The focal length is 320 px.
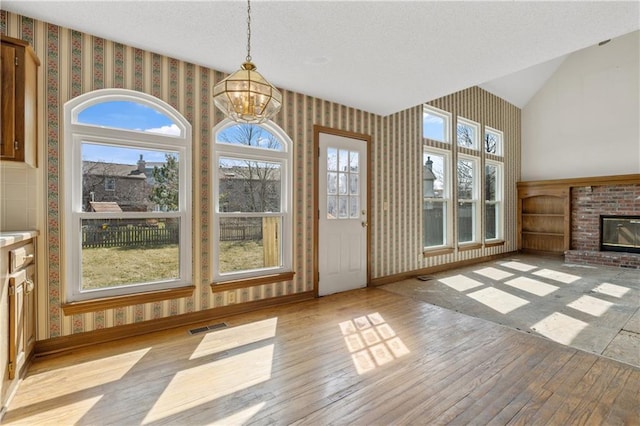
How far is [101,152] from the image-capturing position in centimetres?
275

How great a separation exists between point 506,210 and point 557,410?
6181 millimetres

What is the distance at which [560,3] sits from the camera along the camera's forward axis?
2098 mm

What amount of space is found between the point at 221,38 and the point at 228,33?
0.11 m

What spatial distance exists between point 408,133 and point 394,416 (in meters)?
4.24

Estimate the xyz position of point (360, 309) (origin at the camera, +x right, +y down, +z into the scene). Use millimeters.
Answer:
(456, 1086, 3559)

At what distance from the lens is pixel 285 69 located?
10.4 feet

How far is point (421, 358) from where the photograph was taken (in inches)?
94.0

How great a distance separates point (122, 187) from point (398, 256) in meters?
3.80

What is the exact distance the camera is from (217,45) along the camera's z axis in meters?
2.71

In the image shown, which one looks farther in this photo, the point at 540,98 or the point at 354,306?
the point at 540,98

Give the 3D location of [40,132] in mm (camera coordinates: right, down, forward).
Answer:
(-2147, -618, 2430)

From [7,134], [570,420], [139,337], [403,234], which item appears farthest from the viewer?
[403,234]

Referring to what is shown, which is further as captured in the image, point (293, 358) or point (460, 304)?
point (460, 304)

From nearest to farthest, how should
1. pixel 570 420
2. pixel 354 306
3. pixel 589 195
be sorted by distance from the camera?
pixel 570 420, pixel 354 306, pixel 589 195

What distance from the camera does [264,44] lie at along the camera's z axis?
2.66 m

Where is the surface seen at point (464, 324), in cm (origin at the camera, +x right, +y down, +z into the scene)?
(140, 108, 307)

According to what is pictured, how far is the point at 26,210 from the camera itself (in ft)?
7.86

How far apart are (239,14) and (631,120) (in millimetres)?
7662

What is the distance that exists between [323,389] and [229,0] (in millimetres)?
2611

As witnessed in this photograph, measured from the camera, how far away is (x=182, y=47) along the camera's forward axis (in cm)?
276

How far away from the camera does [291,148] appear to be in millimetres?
3787

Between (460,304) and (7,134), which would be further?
(460,304)
